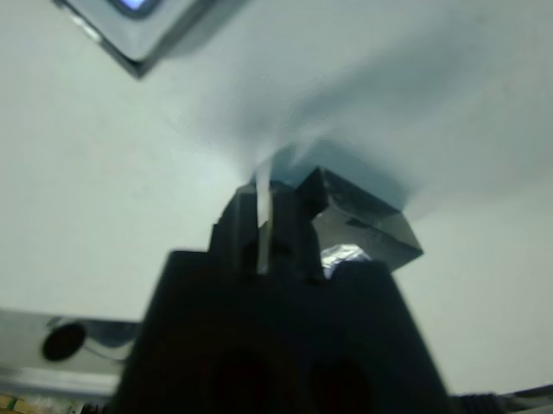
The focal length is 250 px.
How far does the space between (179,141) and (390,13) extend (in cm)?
8.3

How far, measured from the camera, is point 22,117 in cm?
9.8

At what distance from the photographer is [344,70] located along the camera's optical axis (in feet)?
0.28

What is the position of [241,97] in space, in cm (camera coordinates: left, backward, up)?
(0.7, -9.2, 4.0)

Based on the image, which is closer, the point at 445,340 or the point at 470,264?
the point at 470,264

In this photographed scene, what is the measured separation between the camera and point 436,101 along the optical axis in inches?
3.59

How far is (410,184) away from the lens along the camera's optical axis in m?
0.12

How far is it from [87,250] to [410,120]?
180mm

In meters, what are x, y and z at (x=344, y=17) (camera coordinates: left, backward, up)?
(-0.025, -0.075, 0.057)

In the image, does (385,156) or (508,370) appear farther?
(508,370)

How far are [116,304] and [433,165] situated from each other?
0.743 feet

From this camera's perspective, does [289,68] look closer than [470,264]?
Yes

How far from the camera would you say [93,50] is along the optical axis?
8.2 cm

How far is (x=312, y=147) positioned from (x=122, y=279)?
0.15 meters

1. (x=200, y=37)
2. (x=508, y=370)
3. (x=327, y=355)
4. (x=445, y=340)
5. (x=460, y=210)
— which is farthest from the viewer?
(x=508, y=370)

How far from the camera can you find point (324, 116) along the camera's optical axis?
96mm

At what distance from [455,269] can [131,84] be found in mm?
202

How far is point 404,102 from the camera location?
92mm

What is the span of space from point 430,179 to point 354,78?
0.06 m

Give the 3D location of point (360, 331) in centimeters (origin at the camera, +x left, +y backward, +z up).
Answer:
(-1.7, -4.5, -2.2)

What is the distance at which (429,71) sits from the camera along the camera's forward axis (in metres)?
0.08

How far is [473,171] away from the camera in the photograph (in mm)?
111

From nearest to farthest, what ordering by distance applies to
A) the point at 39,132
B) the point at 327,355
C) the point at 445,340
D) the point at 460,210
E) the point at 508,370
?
the point at 327,355, the point at 39,132, the point at 460,210, the point at 445,340, the point at 508,370
